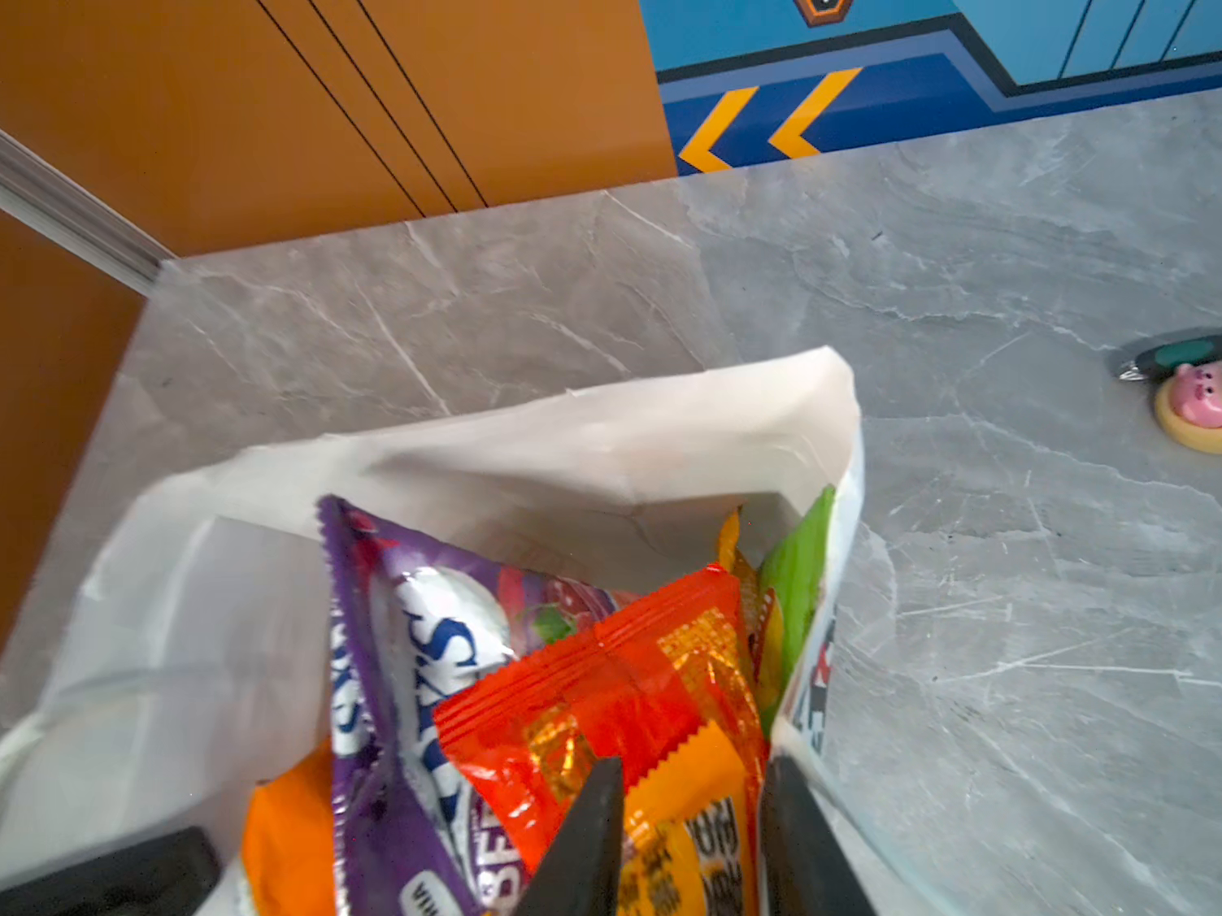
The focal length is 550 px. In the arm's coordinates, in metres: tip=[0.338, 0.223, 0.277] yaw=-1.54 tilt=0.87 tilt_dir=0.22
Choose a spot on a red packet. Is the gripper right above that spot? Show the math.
Red packet: pixel (604, 675)
Spot straight below the gripper: (715, 766)
Offset right in the picture ≈ -0.028 m
Offset up in the picture ≈ 0.019 m
Picture right, in the arm's axes = (cos(yaw), sin(yaw)) = (cos(-1.54), sin(-1.54)) = (0.031, -1.000)
Picture up, in the arm's axes = (-sin(yaw), cos(yaw)) = (1.000, 0.031)
Move = offset right × picture right + offset up × picture up = -0.028 × (0.031, -1.000) + 0.019 × (1.000, 0.031) = (0.018, 0.029) m
New position = tip + move = (0.338, 0.223) + (0.018, 0.029) = (0.356, 0.252) m
Distance to move = √(0.018² + 0.029²) = 0.034 m
Lined up (within 0.02 m)? 0.034 ≥ 0.02, so no
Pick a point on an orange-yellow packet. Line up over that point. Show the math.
Orange-yellow packet: pixel (689, 844)
Spot straight below the gripper: (715, 766)
Offset right in the picture ≈ -0.004 m
Offset up in the picture ≈ -0.014 m
Picture right, in the arm's axes = (cos(yaw), sin(yaw)) = (cos(-1.54), sin(-1.54)) = (0.031, -1.000)
Picture up, in the arm's axes = (-sin(yaw), cos(yaw)) = (1.000, 0.031)
Move = offset right × picture right + offset up × picture up = -0.004 × (0.031, -1.000) + (-0.014) × (1.000, 0.031) = (-0.014, 0.004) m
New position = tip + move = (0.338, 0.223) + (-0.014, 0.004) = (0.324, 0.227) m
Distance to move = √((-0.014)² + 0.004²) = 0.015 m
Already lined up (within 0.02 m)? 0.015 < 0.02, so yes
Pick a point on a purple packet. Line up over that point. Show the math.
Purple packet: pixel (401, 643)
Spot straight below the gripper: (715, 766)
Offset right in the picture ≈ -0.079 m
Offset up in the picture ≈ 0.026 m
Picture right, in the arm's axes = (cos(yaw), sin(yaw)) = (cos(-1.54), sin(-1.54)) = (0.031, -1.000)
Picture up, in the arm's axes = (-sin(yaw), cos(yaw)) = (1.000, 0.031)
Move = offset right × picture right + offset up × picture up = -0.079 × (0.031, -1.000) + 0.026 × (1.000, 0.031) = (0.024, 0.080) m
New position = tip + move = (0.338, 0.223) + (0.024, 0.080) = (0.362, 0.303) m
Distance to move = √(0.024² + 0.080²) = 0.084 m
Already lined up (within 0.02 m)? 0.084 ≥ 0.02, so no
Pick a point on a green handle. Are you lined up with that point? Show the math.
Green handle: pixel (1194, 353)
Spot straight below the gripper: (715, 766)
Offset right in the picture ≈ 0.274 m
Offset up in the picture ≈ 0.202 m
Picture right, in the arm's axes = (cos(yaw), sin(yaw)) = (cos(-1.54), sin(-1.54)) = (0.031, -1.000)
Picture up, in the arm's axes = (-sin(yaw), cos(yaw)) = (1.000, 0.031)
Move = offset right × picture right + offset up × picture up = 0.274 × (0.031, -1.000) + 0.202 × (1.000, 0.031) = (0.210, -0.268) m
New position = tip + move = (0.338, 0.223) + (0.210, -0.268) = (0.548, -0.045) m
Distance to move = √(0.210² + (-0.268)²) = 0.340 m
Lined up (within 0.02 m)? 0.340 ≥ 0.02, so no
